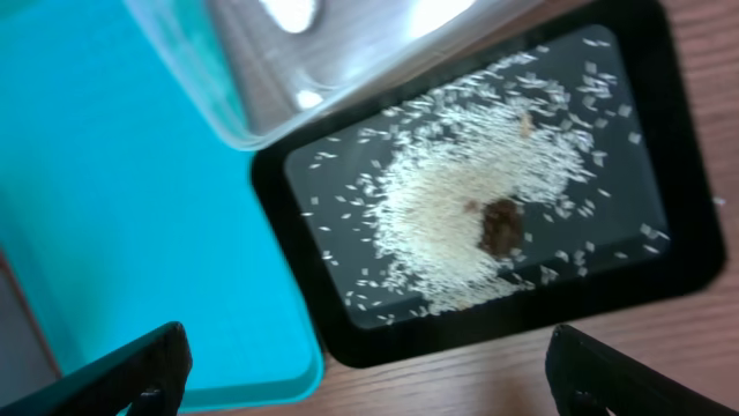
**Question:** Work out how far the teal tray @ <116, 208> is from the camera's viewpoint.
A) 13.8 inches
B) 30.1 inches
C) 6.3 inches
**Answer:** A)

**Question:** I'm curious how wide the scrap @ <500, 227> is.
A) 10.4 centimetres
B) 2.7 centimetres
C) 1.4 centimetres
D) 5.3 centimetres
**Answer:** B)

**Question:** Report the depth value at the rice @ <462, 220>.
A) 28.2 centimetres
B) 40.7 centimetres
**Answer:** A)

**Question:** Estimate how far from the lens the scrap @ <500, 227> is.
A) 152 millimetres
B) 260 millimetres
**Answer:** B)

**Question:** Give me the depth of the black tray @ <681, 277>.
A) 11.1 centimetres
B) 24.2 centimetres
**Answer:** B)

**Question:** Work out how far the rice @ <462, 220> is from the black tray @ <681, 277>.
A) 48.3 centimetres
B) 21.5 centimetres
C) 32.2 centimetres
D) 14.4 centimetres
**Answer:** D)

